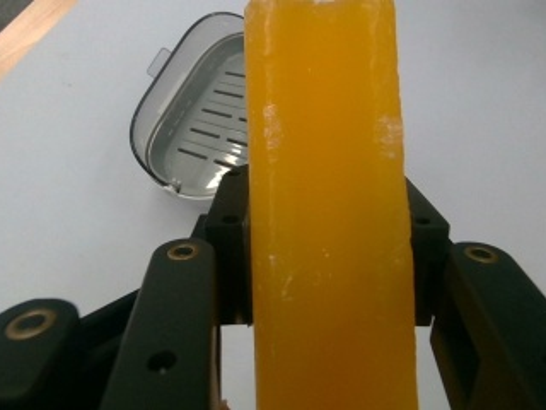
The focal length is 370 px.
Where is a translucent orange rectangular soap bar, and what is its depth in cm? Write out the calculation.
Position in the image: (326, 205)
Endpoints: (249, 208), (409, 202)
Size in the image = sqrt((409 - 249)**2 + (208 - 202)**2) = 160 px
True size ~ 3.4 cm
Depth = focal length * true size / size in the image = 370 * 3.4 / 160 = 7.9 cm
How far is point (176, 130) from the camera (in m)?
0.235
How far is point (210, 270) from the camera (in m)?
0.071
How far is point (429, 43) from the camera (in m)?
0.296
